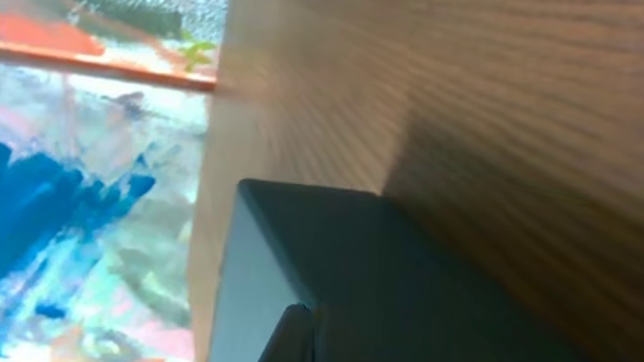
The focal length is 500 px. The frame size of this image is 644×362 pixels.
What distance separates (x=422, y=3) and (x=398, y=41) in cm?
2.6

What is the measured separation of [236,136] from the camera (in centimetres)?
69.8

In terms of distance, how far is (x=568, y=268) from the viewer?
0.527 feet

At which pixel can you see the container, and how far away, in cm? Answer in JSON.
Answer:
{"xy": [463, 342], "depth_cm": 13.7}

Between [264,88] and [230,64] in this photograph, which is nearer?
[264,88]

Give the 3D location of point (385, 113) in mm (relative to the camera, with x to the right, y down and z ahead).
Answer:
(36, -39, 283)

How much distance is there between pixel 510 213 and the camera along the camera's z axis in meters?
0.186

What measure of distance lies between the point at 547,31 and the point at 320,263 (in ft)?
0.376

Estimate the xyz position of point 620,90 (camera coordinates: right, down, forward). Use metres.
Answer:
(0.088, -0.027, 0.147)

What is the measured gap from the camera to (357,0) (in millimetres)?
336

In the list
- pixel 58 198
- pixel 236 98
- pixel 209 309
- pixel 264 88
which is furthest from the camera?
pixel 58 198

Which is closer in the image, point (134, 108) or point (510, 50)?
point (510, 50)

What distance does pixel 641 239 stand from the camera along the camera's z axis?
0.139 metres

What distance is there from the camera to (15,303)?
1.044m

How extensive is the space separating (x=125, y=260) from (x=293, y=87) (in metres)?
0.769

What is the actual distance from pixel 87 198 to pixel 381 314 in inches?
38.94

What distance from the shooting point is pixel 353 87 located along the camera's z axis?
327 mm

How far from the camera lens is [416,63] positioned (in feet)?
0.841
